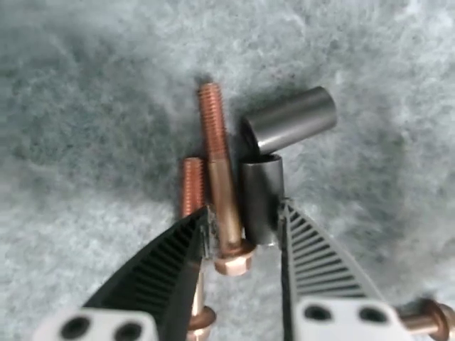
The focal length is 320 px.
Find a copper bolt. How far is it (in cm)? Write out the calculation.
Location: (219, 192)
Edge pixels: (218, 85), (236, 275)
Apparent size = √((236 - 218)² + (275 - 85)²) = 191 px
Real size ≈ 7.4 cm
Depth = focal length · real size / apparent size = 320 · 7.4 / 191 = 12.4 cm
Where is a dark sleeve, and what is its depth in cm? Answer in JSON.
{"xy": [261, 200], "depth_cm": 12.1}
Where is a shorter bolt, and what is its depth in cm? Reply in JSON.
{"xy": [193, 186], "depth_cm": 12.5}
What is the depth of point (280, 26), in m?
0.126
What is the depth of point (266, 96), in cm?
12.9
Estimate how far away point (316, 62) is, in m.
0.131
